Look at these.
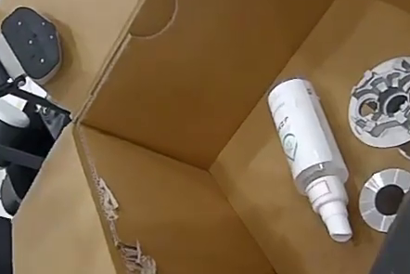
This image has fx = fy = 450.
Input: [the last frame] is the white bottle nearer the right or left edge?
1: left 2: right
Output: 2
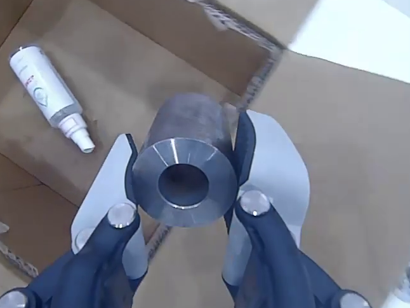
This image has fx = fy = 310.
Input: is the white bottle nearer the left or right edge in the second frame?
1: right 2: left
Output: 2
